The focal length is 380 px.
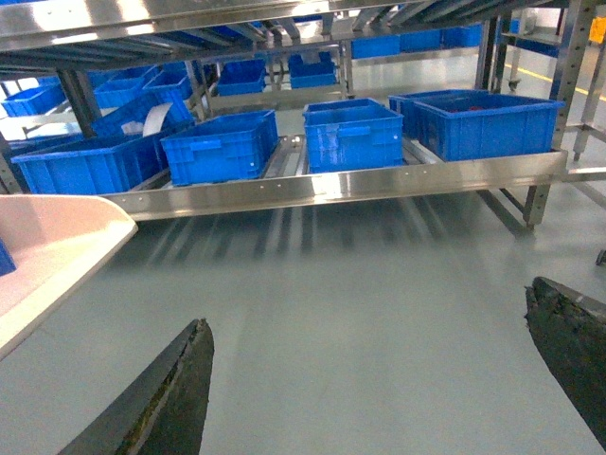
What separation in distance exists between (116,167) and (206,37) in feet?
1.75

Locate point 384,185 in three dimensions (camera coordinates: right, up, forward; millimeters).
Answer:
(255, 171, 1297)

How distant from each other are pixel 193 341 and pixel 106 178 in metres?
1.38

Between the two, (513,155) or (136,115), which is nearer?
(513,155)

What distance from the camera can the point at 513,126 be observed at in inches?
49.26

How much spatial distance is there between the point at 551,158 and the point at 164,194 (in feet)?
4.32

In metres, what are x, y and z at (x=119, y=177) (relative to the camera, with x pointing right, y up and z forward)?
(-0.645, 0.196, 1.280)

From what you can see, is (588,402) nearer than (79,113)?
Yes

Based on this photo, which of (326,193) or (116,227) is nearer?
(116,227)

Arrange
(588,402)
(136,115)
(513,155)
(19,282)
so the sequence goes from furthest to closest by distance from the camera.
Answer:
1. (136,115)
2. (513,155)
3. (19,282)
4. (588,402)

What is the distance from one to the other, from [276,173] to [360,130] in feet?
1.14

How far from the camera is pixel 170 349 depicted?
8.8 centimetres

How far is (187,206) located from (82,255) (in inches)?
42.77

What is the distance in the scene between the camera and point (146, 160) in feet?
4.82

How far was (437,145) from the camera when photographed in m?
1.37

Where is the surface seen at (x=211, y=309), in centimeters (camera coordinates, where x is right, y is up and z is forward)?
(-34.3, -25.8, 132.0)

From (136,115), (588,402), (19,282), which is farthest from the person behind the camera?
(136,115)

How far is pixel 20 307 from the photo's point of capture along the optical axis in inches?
8.68

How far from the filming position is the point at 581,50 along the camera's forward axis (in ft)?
3.80

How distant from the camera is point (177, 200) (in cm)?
130.0

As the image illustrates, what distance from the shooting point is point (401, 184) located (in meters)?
1.30

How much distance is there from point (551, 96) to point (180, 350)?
1.52 m

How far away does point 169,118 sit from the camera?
181.2 centimetres
